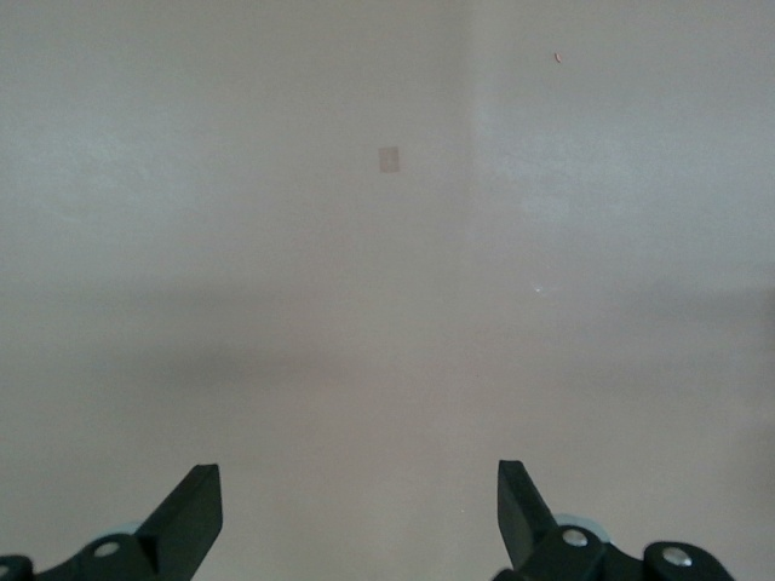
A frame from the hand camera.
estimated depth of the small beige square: 562 millimeters
